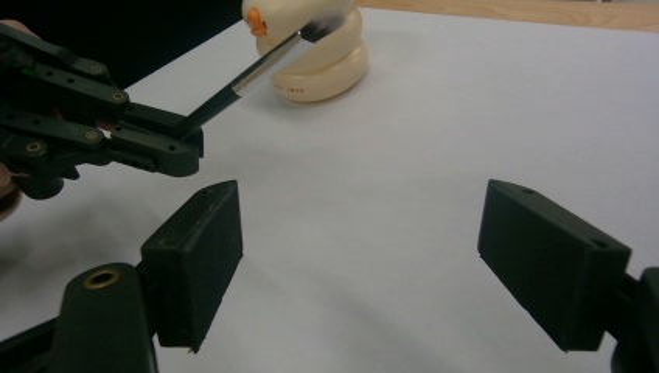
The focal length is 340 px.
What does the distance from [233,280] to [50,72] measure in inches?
5.91

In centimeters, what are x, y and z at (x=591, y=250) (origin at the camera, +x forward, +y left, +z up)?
(6.5, -5.1, -1.3)

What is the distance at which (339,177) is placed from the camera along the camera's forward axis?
253 millimetres

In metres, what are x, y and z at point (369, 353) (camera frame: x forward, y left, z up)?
(0.167, -0.020, -0.083)

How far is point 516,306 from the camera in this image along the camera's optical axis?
6.42 inches

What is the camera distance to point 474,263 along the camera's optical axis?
0.600 feet

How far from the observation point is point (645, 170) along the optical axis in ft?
0.63

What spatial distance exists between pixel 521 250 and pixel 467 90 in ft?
0.75

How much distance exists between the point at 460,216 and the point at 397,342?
0.273 ft

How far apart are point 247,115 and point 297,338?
233mm

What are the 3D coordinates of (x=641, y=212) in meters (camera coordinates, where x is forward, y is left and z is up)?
(0.177, -0.165, -0.014)

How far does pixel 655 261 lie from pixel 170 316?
20.9cm

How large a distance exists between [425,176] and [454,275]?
2.95 inches

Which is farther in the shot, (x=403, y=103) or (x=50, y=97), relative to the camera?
(x=403, y=103)

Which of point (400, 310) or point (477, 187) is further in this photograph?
point (477, 187)

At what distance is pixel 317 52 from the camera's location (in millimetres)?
286

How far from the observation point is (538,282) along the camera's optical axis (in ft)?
0.26

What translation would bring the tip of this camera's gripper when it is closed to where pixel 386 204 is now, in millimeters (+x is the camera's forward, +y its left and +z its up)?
(113, -29, -6)

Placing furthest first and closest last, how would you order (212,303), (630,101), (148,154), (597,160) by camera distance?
(630,101)
(597,160)
(148,154)
(212,303)

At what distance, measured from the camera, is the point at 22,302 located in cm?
24.5

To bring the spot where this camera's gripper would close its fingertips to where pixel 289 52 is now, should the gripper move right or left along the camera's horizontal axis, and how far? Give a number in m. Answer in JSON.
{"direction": "left", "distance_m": 0.023}

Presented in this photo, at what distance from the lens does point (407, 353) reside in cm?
16.3

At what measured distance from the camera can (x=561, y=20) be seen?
34.5cm

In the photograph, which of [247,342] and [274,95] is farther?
[274,95]

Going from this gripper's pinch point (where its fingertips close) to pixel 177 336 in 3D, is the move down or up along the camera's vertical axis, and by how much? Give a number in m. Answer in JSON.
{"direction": "down", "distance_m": 0.025}

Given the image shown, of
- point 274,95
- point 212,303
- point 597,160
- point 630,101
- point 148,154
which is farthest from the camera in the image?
point 274,95

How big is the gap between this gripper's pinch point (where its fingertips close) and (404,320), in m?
0.09
